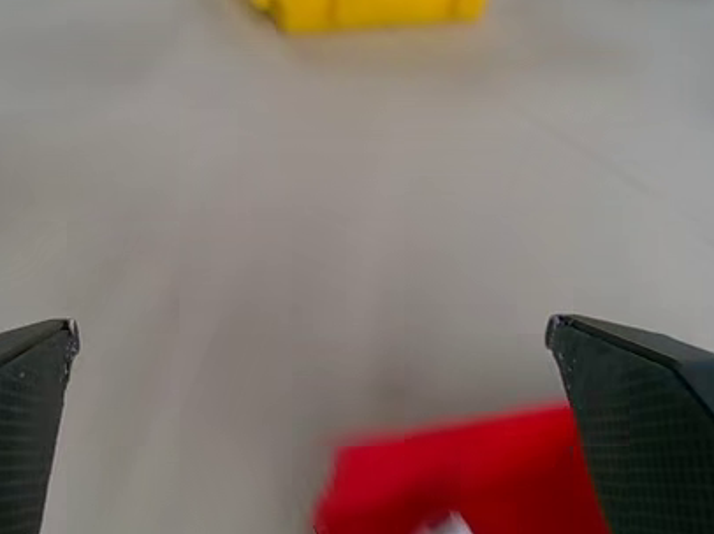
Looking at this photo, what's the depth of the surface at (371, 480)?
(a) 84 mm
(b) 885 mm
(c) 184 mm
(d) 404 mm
(c) 184 mm
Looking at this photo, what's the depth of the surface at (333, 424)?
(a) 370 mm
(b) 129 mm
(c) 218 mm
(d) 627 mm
(c) 218 mm
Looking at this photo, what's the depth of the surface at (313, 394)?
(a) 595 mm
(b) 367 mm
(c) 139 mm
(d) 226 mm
(d) 226 mm
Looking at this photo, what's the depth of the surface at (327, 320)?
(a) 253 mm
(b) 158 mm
(a) 253 mm
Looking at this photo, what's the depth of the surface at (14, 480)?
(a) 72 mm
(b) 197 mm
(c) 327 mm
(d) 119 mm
(a) 72 mm
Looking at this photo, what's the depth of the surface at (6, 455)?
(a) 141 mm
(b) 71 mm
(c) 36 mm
(b) 71 mm
